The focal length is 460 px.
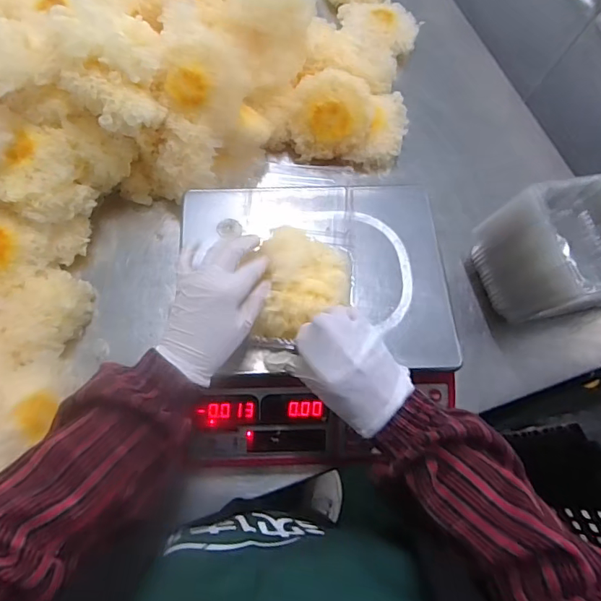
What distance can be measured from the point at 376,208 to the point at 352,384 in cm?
24.2

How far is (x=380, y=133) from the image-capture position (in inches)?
26.42

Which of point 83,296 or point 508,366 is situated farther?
point 508,366

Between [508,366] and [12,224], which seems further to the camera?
[508,366]

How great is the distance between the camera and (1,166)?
0.50m

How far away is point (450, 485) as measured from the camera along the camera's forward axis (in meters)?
0.39

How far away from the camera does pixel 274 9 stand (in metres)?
0.57

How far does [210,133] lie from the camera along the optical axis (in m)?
0.56

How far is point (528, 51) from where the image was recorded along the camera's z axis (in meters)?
1.06

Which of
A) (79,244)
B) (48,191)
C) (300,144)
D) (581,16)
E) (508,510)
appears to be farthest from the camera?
(581,16)

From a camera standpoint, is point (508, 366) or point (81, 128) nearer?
point (81, 128)

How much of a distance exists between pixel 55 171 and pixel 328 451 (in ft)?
1.48

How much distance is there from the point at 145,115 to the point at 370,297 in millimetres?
339

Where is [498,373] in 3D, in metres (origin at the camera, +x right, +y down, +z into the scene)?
(0.248, 0.087, 0.629)

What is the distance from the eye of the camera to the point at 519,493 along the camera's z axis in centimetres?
37.8

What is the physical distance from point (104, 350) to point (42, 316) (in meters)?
0.08

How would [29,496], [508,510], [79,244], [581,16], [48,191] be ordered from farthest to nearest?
[581,16] → [79,244] → [48,191] → [508,510] → [29,496]

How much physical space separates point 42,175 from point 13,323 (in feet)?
0.59

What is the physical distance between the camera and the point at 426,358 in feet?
1.66

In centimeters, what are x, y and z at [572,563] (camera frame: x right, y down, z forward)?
(17.6, 16.8, 34.3)

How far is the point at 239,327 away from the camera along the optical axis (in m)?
0.41

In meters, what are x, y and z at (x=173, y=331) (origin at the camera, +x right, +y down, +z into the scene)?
(-0.115, 0.026, 0.413)

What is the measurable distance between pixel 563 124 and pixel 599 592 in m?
1.02
